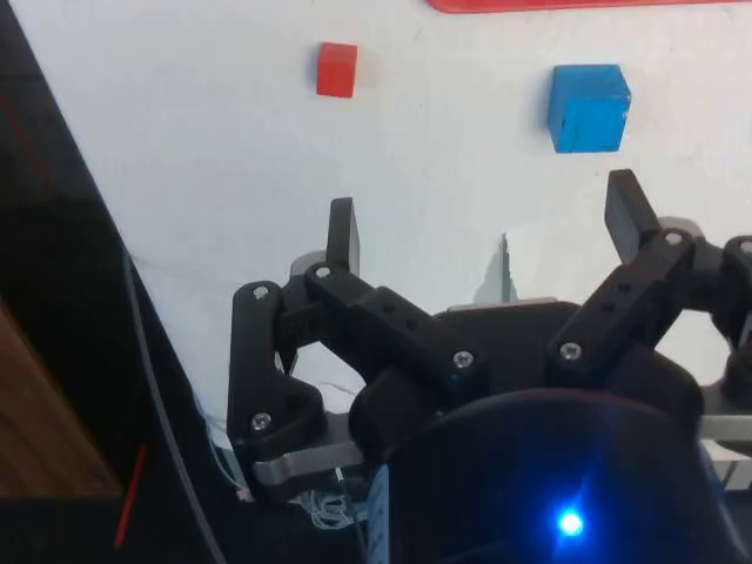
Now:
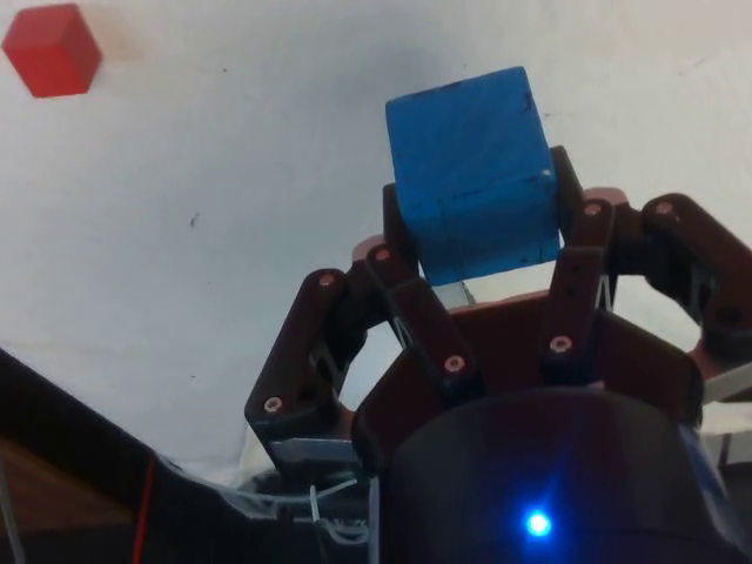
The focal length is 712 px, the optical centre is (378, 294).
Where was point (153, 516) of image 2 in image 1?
[142, 493]
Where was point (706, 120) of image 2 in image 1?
[686, 193]
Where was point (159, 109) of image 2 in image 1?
[367, 120]
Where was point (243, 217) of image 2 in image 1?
[381, 206]
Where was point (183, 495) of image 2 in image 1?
[174, 477]
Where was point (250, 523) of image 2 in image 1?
[240, 503]
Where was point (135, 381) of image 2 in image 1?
[229, 331]
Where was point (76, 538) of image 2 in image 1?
[62, 507]
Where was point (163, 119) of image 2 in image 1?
[367, 127]
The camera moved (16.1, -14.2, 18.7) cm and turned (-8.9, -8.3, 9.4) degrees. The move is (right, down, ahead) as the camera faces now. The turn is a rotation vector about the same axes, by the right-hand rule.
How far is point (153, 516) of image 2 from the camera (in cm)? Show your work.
In image 1: (142, 493)
Lens distortion: small
With the camera's turn undone = (142, 493) rotated by (8.9, 8.3, -9.4) degrees = (282, 399)
Shift in x = 282 − 153 = 129 px
Pixels from centre = 282 − 378 = -96 px
Depth = (focal length × move right − pixels from centre × move ahead) ÷ shift = (712 × 16.1 − (-96) × 18.7) ÷ 129 = (11463.2 − (-1795.2)) ÷ 129 = 13258.4 ÷ 129 = 102.8 cm
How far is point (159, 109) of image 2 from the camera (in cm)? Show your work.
In image 1: (367, 120)
Lens distortion: small
With the camera's turn undone = (367, 120) rotated by (8.9, 8.3, -9.4) degrees = (433, -8)
Shift in x = 433 − 159 = 274 px
Pixels from centre = 433 − 378 = 55 px
Depth = (focal length × move right − pixels from centre × move ahead) ÷ shift = (712 × 16.1 − 55 × 18.7) ÷ 274 = (11463.2 − 1028.5) ÷ 274 = 10434.7 ÷ 274 = 38.1 cm
